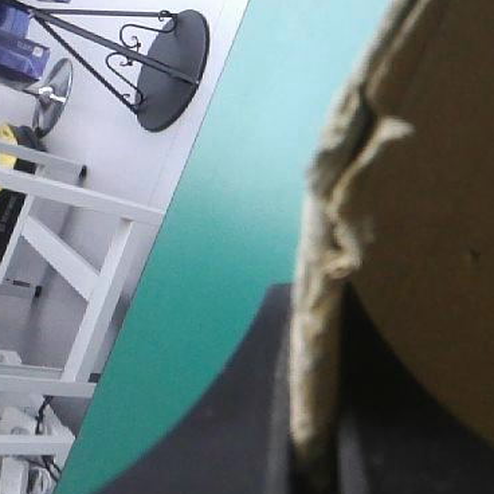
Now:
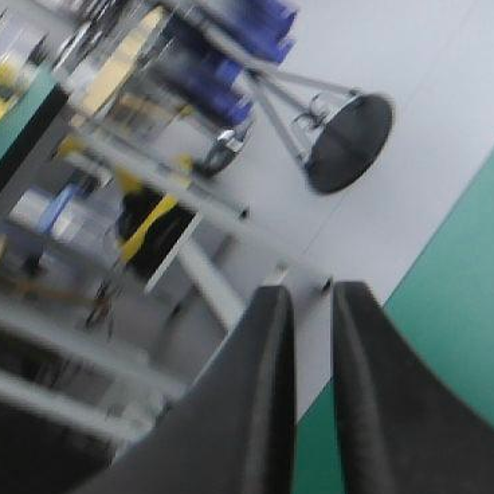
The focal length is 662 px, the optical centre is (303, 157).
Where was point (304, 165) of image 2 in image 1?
[131, 105]
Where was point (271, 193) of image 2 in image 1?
[109, 141]
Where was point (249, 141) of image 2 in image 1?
[72, 89]
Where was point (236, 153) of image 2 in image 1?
[64, 104]
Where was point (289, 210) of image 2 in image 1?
[130, 153]
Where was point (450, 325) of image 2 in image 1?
[205, 269]
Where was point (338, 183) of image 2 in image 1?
[170, 116]
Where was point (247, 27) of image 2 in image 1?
out of view
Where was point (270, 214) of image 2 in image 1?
[110, 164]
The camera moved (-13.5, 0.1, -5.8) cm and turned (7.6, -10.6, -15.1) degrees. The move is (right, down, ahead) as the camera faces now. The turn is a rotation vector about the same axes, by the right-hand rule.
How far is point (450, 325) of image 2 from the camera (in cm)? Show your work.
In image 1: (205, 269)
Lens distortion: small
With the camera's turn undone = (205, 269) rotated by (-7.6, 10.6, 15.1) degrees = (288, 345)
Shift in x = 288 - 450 = -162 px
Pixels from centre = 288 - 303 = -15 px
Depth = (focal length × move right - pixels from centre × move ahead) / shift = (662 × (-13.5) - (-15) × (-5.8)) / (-162) = (-8937 - 87) / (-162) = -9024 / (-162) = 55.7 cm
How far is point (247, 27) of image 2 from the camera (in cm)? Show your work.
In image 1: out of view, so can't triangulate
Depth by eye ≈ 235.9 cm
